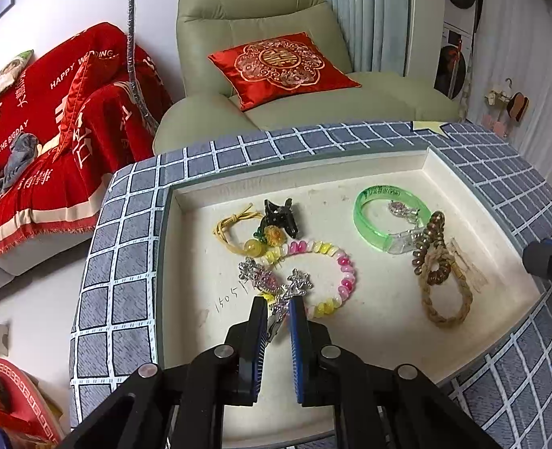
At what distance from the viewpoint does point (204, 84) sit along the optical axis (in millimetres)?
858

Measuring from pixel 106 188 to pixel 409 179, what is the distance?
78.4cm

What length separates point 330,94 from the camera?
0.682 meters

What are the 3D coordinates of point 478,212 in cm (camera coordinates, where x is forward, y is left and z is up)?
(18.8, -20.4, 1.6)

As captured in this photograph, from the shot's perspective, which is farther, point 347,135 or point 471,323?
point 347,135

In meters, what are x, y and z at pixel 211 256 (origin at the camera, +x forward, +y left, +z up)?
(0.196, 0.052, -0.026)

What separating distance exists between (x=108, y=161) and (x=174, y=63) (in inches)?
35.29

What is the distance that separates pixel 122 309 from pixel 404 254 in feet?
0.779

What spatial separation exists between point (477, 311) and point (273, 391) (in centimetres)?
16.9

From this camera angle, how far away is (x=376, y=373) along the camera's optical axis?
0.223 ft

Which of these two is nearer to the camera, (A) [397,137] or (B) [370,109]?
(A) [397,137]

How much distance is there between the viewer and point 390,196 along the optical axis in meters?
0.224

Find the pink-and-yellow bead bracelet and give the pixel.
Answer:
[333, 279]

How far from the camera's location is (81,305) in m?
0.163

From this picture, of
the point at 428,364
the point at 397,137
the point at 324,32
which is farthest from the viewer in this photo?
the point at 324,32

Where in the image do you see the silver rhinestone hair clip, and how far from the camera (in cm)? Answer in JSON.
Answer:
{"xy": [273, 282], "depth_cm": 16.7}

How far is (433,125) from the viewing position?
36.4 centimetres

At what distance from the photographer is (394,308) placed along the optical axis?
15.4 centimetres

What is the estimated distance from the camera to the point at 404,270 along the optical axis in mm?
174
